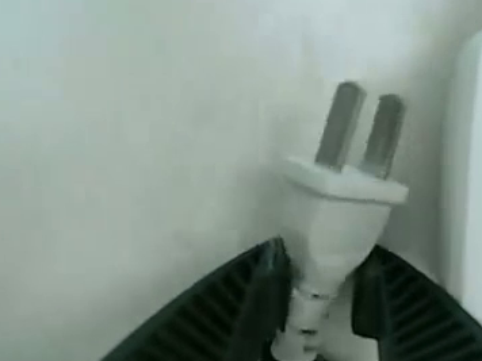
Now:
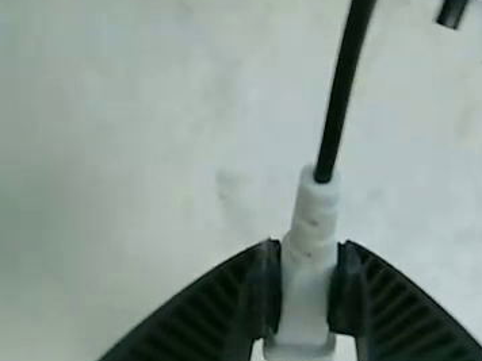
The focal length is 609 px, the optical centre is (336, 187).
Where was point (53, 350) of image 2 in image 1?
out of view
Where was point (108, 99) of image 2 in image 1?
out of view
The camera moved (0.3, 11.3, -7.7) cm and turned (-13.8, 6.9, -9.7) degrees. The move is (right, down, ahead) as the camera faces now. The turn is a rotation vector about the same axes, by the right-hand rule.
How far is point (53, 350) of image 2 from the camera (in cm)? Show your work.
Match in image 1: out of view, so can't triangulate
Depth by eye ≈ 25.6 cm
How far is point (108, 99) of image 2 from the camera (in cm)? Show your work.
Match in image 1: out of view, so can't triangulate
Depth by eye ≈ 22.6 cm
